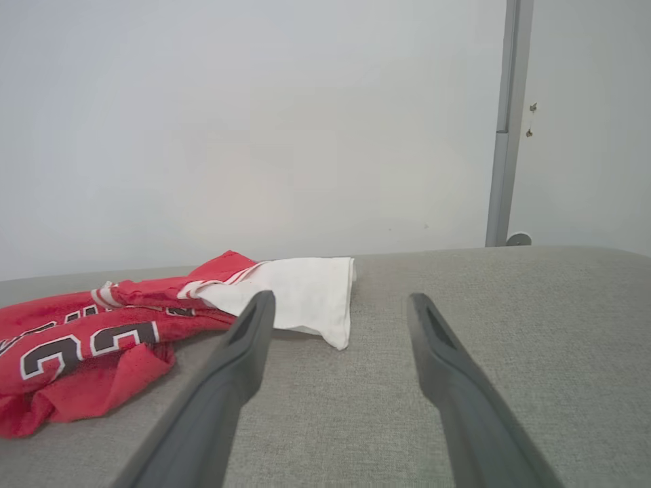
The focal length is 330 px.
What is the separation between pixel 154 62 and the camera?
465 mm

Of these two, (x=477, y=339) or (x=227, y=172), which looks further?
(x=227, y=172)

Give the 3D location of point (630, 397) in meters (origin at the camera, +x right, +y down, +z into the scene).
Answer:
(0.196, 0.099, 0.204)

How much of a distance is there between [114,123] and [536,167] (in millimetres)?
652

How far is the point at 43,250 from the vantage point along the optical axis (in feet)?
2.061

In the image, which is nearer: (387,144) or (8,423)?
(8,423)

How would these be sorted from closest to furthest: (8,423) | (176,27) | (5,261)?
(8,423), (176,27), (5,261)

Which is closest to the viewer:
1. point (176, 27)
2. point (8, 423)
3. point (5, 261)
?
point (8, 423)

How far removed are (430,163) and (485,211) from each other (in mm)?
121

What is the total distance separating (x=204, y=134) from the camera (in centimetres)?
50.5

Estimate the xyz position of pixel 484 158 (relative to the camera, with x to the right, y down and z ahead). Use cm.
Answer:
(23.3, -12.5, 48.4)

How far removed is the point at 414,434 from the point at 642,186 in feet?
1.938

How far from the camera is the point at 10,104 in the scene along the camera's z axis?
1.670 feet

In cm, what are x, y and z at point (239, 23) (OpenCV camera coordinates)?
(-11.2, -28.8, 43.4)

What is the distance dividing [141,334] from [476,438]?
0.876 ft

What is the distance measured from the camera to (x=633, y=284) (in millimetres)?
300

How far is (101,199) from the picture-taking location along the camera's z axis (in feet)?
1.876

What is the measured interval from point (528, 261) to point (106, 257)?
675mm

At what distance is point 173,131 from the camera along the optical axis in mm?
508

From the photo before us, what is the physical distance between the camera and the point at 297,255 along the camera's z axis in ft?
1.908

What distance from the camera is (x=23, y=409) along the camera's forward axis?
0.789ft

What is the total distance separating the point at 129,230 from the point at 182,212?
11.1 cm

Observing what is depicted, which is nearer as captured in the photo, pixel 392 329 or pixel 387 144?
pixel 392 329
